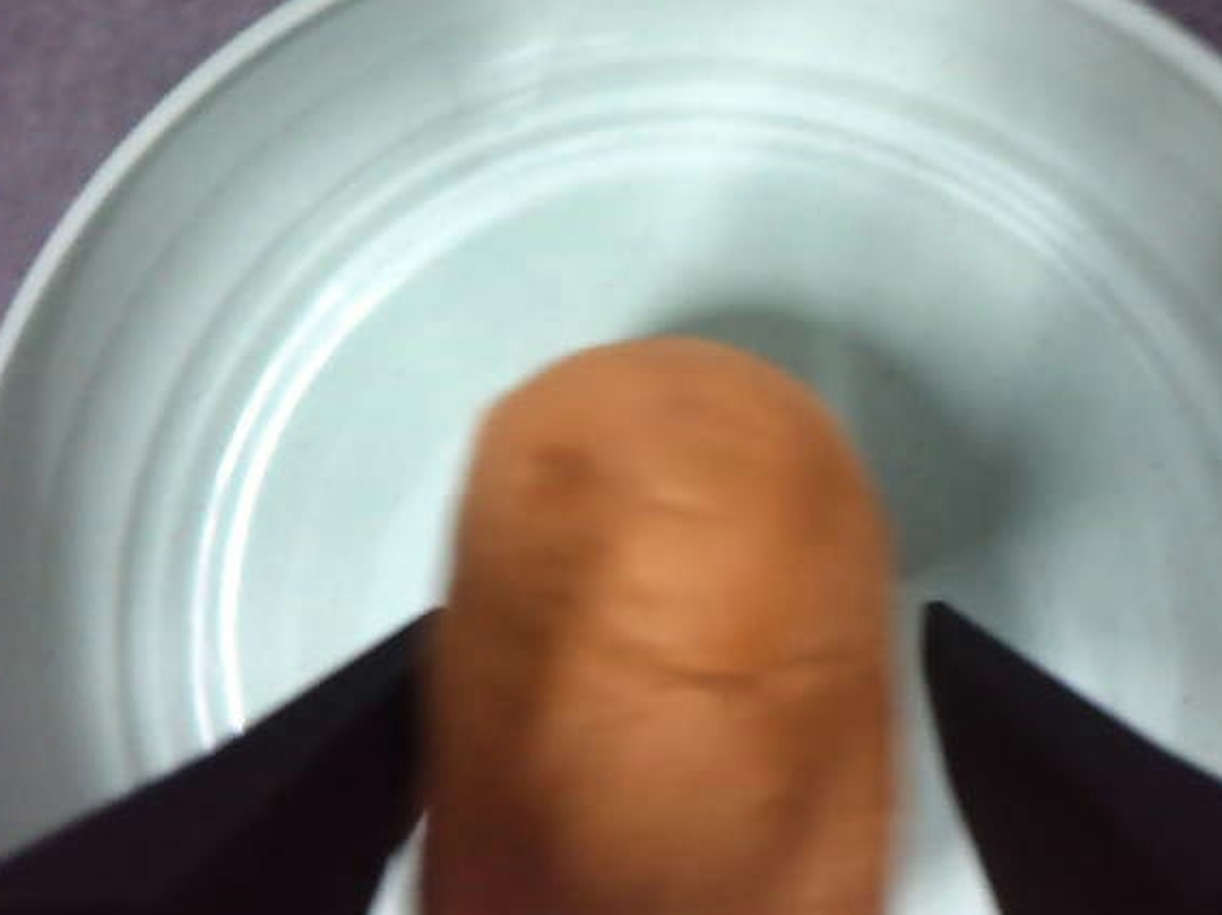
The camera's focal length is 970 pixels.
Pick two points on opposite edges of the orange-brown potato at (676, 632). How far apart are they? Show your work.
True span: about 4.5 cm
Edges: (441, 632), (888, 632)
Span in pixels = 888 - 441 = 447 px
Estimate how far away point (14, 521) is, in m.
0.14
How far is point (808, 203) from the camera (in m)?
0.13
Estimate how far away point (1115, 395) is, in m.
0.12
